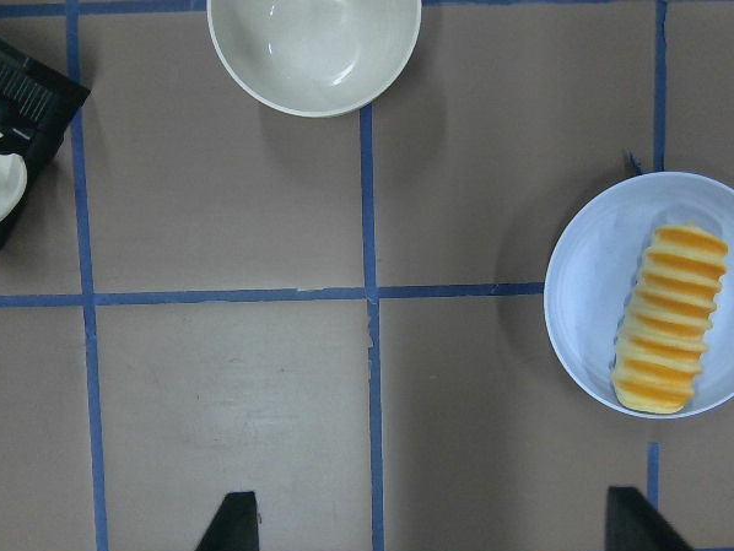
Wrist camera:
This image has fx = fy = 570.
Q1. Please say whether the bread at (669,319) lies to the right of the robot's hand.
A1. yes

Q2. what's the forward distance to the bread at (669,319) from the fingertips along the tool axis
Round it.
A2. Close to 11 inches.

